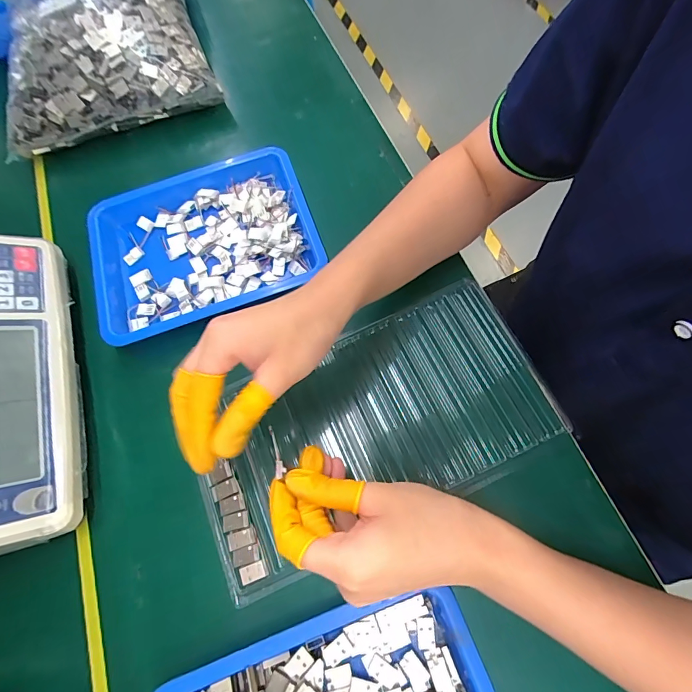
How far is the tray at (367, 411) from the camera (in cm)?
32.5
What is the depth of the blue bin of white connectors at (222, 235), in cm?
38.9
